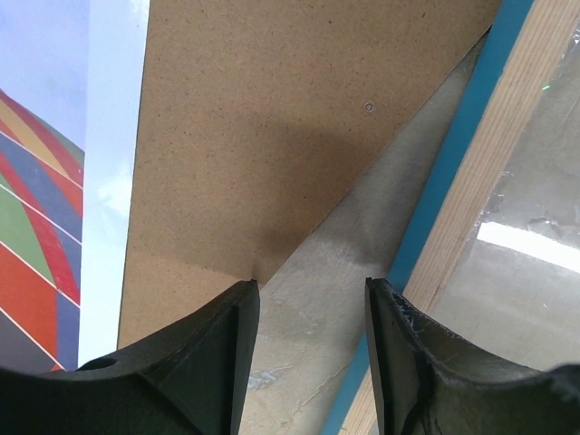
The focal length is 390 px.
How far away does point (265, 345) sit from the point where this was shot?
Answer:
0.182 meters
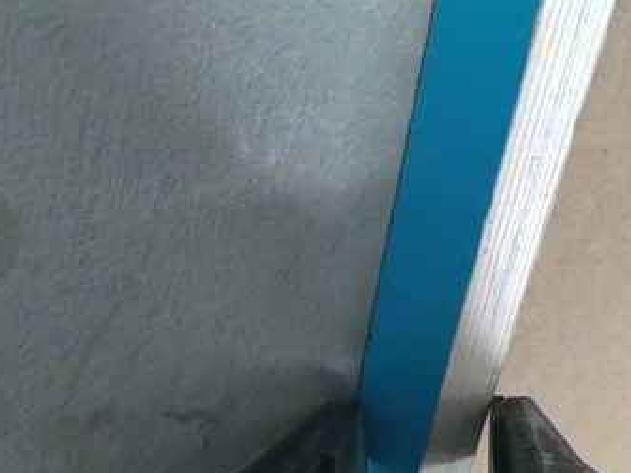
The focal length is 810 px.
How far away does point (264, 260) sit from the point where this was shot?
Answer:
0.121 meters
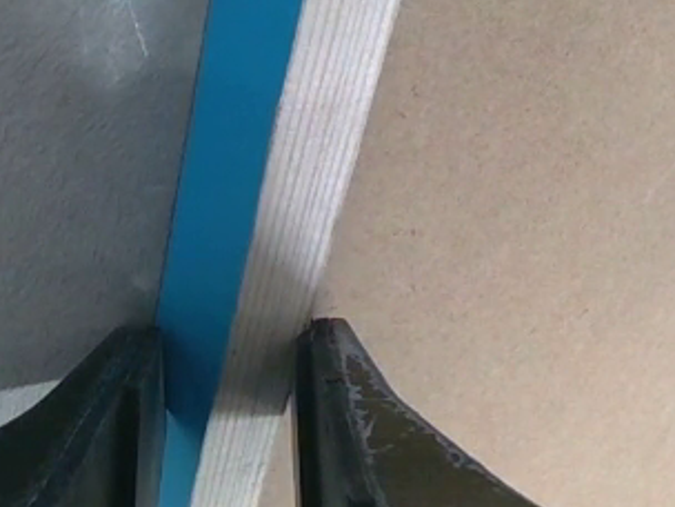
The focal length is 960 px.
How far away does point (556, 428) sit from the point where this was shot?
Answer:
0.232 meters
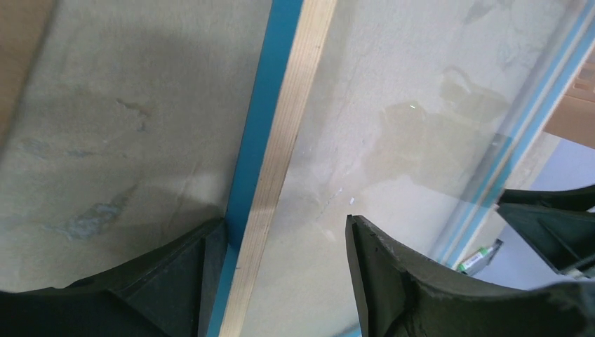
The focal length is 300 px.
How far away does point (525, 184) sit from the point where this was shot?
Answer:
0.606 meters
